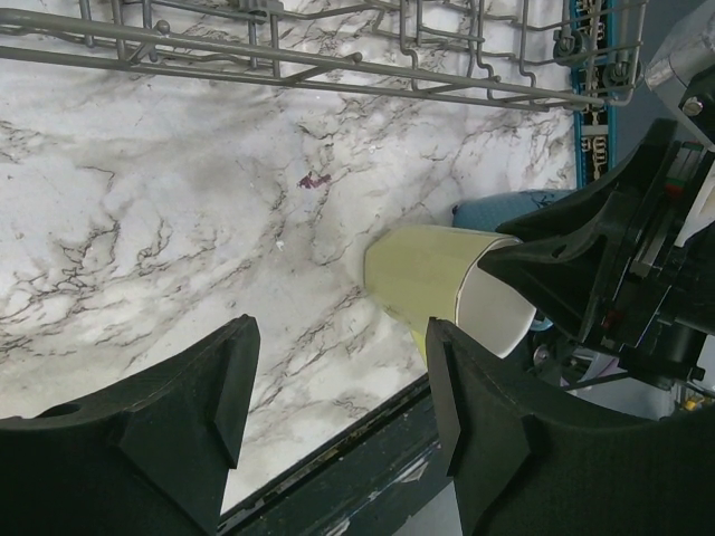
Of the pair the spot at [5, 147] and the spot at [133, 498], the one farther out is the spot at [5, 147].
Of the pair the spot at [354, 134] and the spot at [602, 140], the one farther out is the spot at [602, 140].
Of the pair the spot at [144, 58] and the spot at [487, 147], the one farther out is the spot at [487, 147].
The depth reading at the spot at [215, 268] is 28.2 centimetres.
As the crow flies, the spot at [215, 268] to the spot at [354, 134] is 13.8 centimetres.
